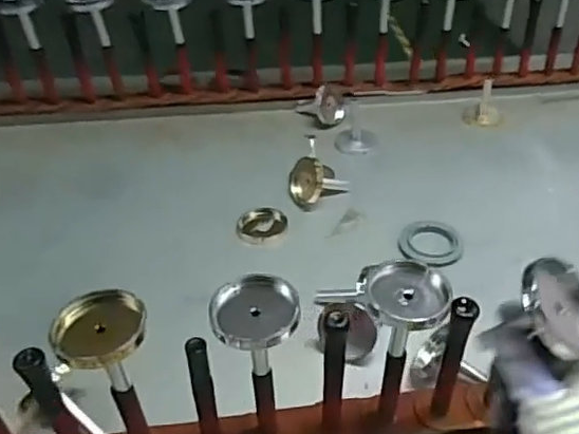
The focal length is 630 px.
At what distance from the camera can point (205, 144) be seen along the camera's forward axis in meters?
0.980

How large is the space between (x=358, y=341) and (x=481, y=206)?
336mm

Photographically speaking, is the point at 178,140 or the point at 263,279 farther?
the point at 178,140

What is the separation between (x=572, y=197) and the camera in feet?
2.809

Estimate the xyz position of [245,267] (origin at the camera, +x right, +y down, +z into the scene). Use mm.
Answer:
(-53, 63, 788)

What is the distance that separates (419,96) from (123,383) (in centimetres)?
75.3

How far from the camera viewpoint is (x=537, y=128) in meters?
0.979

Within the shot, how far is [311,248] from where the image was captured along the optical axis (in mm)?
800

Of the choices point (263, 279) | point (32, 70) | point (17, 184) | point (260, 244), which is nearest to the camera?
point (263, 279)

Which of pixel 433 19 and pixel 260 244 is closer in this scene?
pixel 260 244

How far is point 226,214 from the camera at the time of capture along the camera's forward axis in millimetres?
989

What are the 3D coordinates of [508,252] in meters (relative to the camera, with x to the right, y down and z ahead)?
(0.289, 0.047, 0.808)

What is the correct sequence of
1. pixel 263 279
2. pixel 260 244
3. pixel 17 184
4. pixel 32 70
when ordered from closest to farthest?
pixel 263 279
pixel 260 244
pixel 17 184
pixel 32 70

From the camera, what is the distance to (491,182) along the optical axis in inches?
35.49

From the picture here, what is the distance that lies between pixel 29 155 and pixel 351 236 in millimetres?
457

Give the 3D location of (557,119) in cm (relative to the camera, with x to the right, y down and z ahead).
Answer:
(43.5, -15.9, 98.7)

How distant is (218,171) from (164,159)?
3.20 inches

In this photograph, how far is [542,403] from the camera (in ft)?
1.166

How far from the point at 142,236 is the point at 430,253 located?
43.6 cm

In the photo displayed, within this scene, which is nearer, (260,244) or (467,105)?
(260,244)

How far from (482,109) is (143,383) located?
669mm

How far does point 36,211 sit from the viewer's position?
0.910 metres

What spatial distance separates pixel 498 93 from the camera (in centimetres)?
106.6
